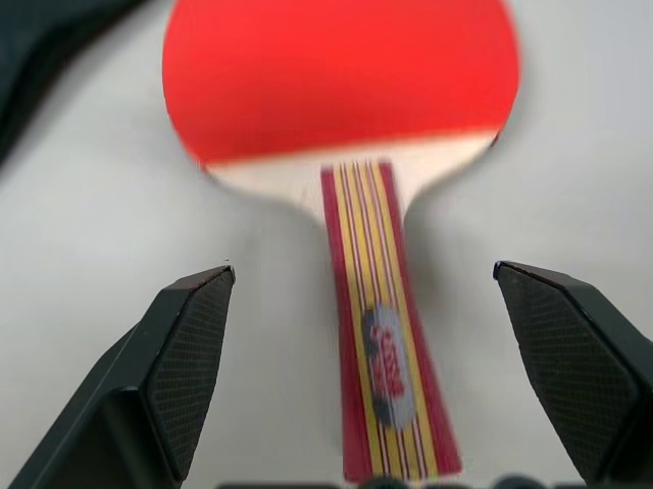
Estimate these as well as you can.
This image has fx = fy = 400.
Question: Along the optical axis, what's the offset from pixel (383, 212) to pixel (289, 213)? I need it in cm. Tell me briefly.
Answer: Pixel (289, 213) is 2.4 centimeters farther back.

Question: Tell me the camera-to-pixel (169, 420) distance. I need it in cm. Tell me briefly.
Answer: Maybe 6.4 centimeters.

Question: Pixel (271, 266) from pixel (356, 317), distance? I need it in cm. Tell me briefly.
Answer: The distance is about 4.4 centimeters.

